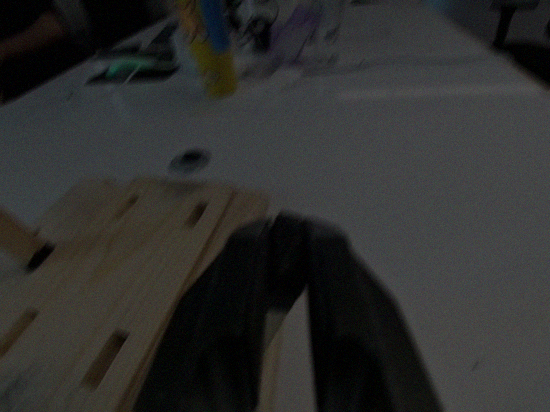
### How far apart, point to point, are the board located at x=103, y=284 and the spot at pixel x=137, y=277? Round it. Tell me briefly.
Somewhere around 3 cm.

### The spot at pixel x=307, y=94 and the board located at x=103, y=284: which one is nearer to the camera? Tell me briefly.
Going with the board located at x=103, y=284.

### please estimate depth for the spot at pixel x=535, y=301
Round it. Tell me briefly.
About 19 cm.

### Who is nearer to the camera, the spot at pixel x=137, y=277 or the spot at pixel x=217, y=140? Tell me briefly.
It's the spot at pixel x=137, y=277.

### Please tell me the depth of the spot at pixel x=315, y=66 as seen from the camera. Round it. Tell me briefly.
It's roughly 56 cm from the lens.

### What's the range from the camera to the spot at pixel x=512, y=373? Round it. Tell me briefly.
I'd estimate 16 cm.

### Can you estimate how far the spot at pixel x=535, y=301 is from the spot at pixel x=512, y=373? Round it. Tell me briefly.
~6 cm

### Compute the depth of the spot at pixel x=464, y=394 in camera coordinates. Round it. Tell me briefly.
I'd say 16 cm.

